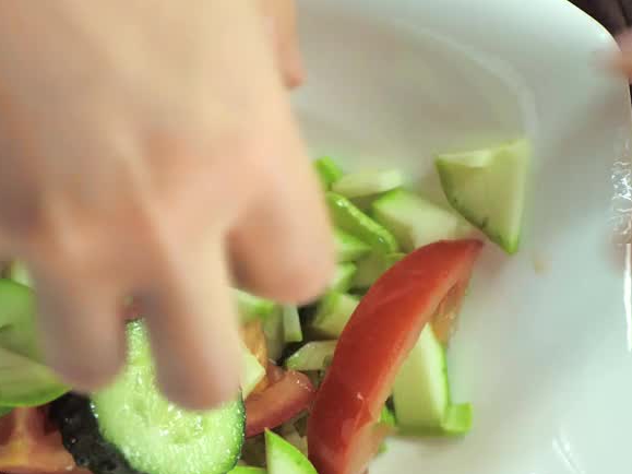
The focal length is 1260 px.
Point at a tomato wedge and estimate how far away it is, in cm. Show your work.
Location: (378, 355)
Edges: (319, 473), (439, 244)
Size in the image = √((439 − 319)² + (473 − 244)²) = 259 px
Real size ≈ 6.2 cm
Depth = focal length × real size / size in the image = 1260 × 6.2 / 259 = 30.2 cm
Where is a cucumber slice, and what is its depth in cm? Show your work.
Location: (148, 434)
Edges: (58, 400), (234, 464)
Size in the image = √((234 − 58)² + (464 − 400)²) = 187 px
Real size ≈ 4.0 cm
Depth = focal length × real size / size in the image = 1260 × 4.0 / 187 = 27.0 cm
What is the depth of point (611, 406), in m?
0.30
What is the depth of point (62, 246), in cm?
16.0
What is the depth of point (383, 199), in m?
0.32
